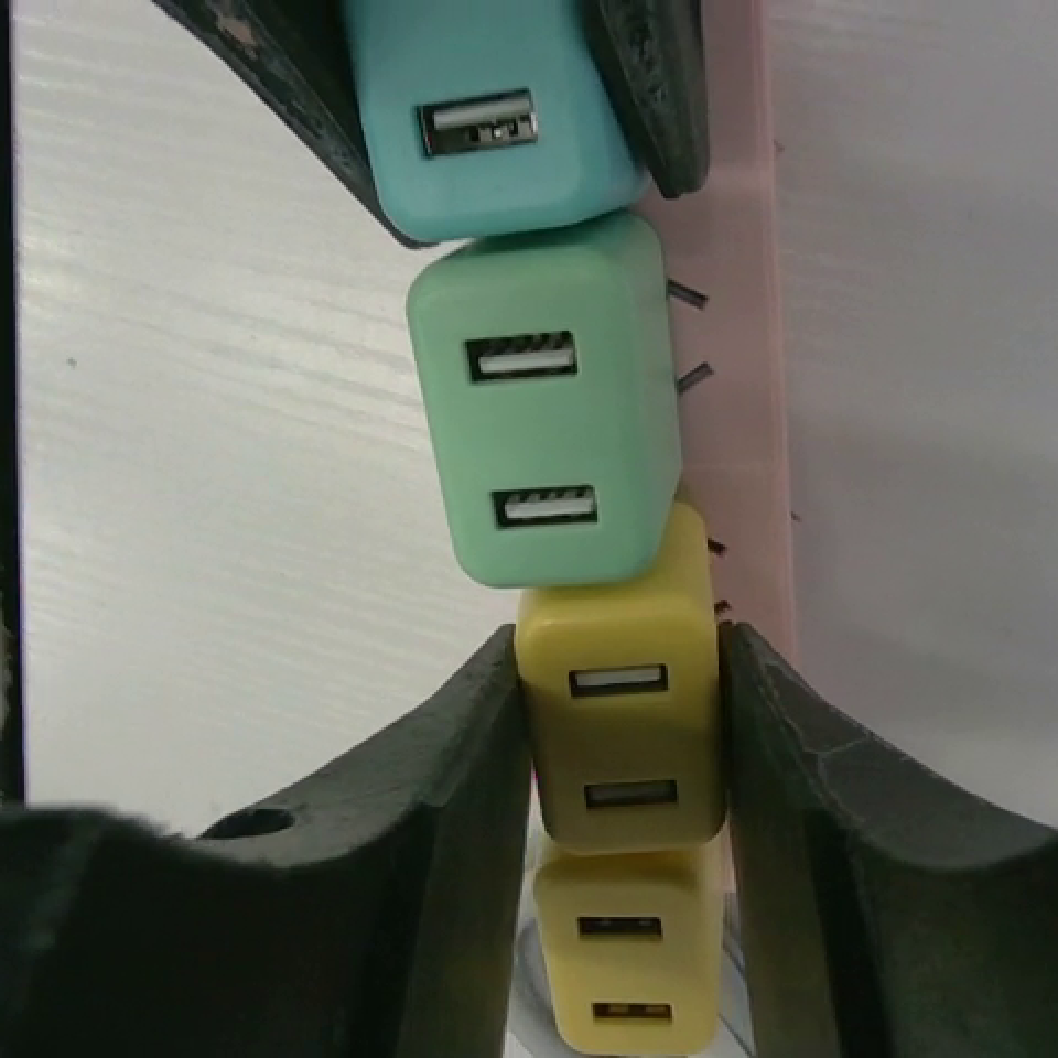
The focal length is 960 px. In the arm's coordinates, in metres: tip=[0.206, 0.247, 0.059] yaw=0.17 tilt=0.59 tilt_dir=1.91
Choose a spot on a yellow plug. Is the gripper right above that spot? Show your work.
Yellow plug: at (629, 909)
Where the gripper would land: (624, 639)
Offset right in the image: about 0.003 m
Offset up in the image: about -0.033 m
Image right, in the arm's axes = (cos(yaw), sin(yaw)) = (cos(0.17), sin(0.17)) = (0.986, 0.169)
Image up, in the arm's axes = (-sin(yaw), cos(yaw)) = (-0.169, 0.986)
Move = offset right * image right + offset up * image up = 0.003 * (0.986, 0.169) + (-0.033) * (-0.169, 0.986) = (0.009, -0.032) m
New position = tip + move = (0.206, 0.247) + (0.009, -0.032) = (0.215, 0.215) m
Distance to move = sqrt(0.009^2 + (-0.032)^2) = 0.033 m
Lined up (within 0.02 m)? 0.033 >= 0.02, so no
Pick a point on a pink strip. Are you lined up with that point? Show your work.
Pink strip: at (713, 225)
Where the gripper would land: (624, 639)
Offset right in the image: about 0.010 m
Offset up in the image: about 0.061 m
Image right, in the arm's axes = (cos(yaw), sin(yaw)) = (cos(0.17), sin(0.17)) = (0.986, 0.169)
Image up, in the arm's axes = (-sin(yaw), cos(yaw)) = (-0.169, 0.986)
Move = offset right * image right + offset up * image up = 0.010 * (0.986, 0.169) + 0.061 * (-0.169, 0.986) = (0.000, 0.062) m
New position = tip + move = (0.206, 0.247) + (0.000, 0.062) = (0.206, 0.309) m
Distance to move = sqrt(0.000^2 + 0.062^2) = 0.062 m
Lined up (within 0.02 m)? 0.062 >= 0.02, so no
